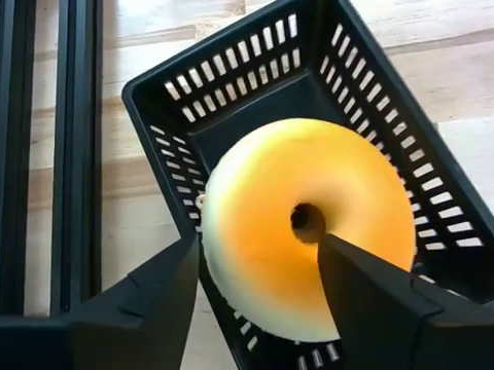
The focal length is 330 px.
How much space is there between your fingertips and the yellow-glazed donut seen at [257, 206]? About 13 mm.
